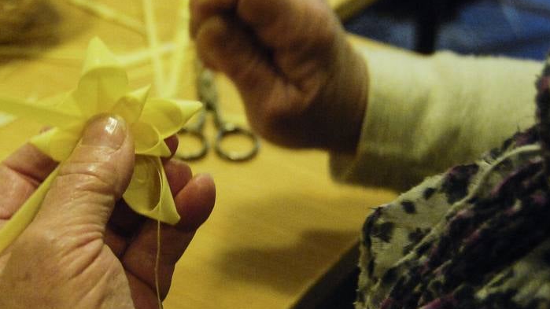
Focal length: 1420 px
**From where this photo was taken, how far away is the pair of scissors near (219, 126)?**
approx. 87.4 cm

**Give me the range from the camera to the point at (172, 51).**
approx. 95.9 cm

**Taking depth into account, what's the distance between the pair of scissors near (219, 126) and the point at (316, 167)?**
approx. 6.5 cm

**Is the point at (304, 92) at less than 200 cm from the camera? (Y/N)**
Y

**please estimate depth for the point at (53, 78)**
approx. 93.3 cm

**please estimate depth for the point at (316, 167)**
approx. 87.3 cm

